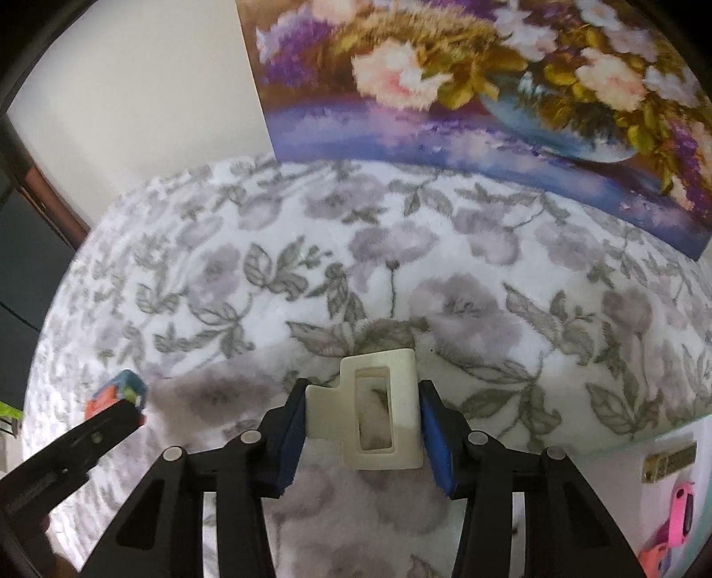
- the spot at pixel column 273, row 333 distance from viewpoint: 0.181 m
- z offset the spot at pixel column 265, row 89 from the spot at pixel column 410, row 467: 0.107 m
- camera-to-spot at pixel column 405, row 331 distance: 0.154 m
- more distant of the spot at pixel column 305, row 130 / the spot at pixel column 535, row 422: the spot at pixel column 305, row 130
